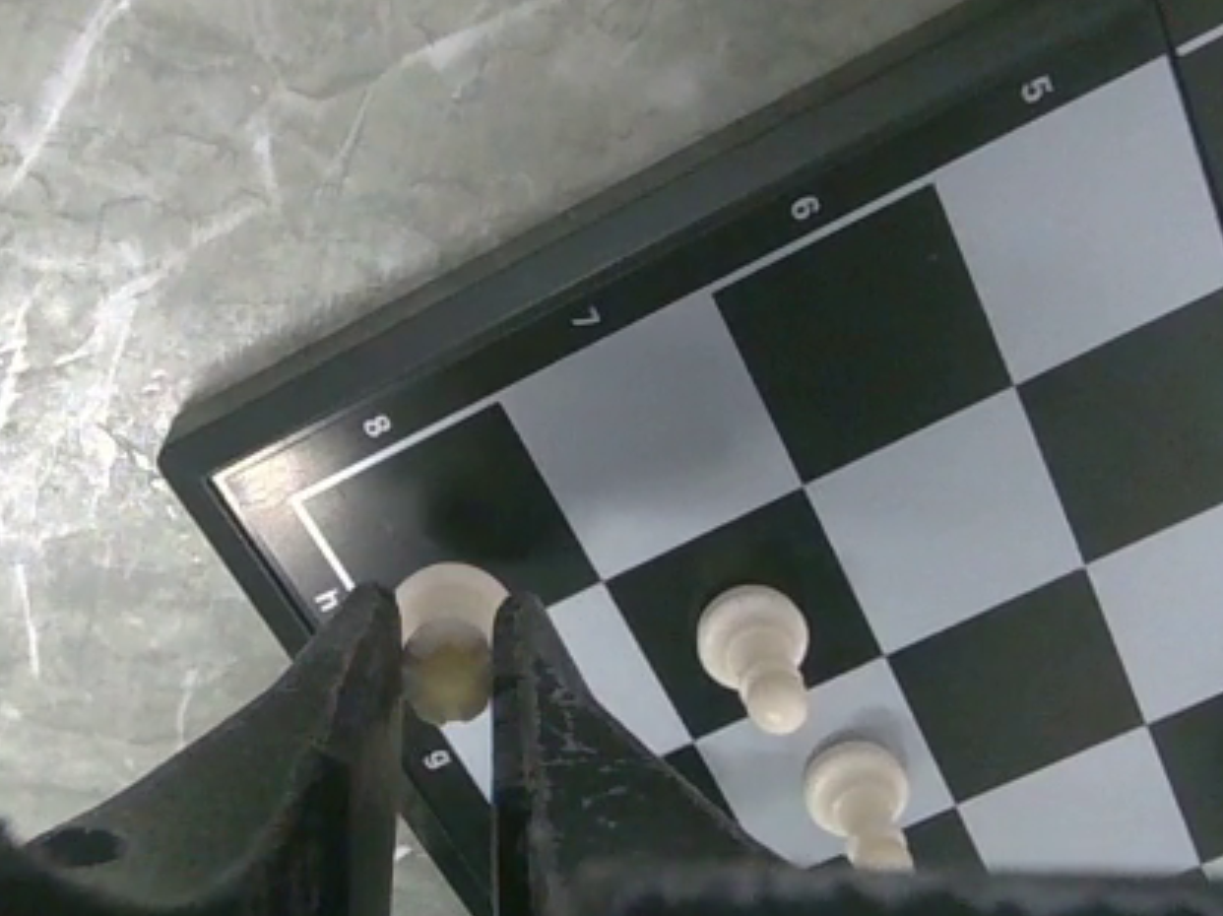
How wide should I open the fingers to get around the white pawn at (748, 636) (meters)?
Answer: 0.014 meters
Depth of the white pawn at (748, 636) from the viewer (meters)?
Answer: 0.180 meters
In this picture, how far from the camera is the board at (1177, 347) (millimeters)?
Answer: 172 millimeters
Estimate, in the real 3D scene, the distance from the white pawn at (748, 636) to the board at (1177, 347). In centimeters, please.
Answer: 7.0 centimeters
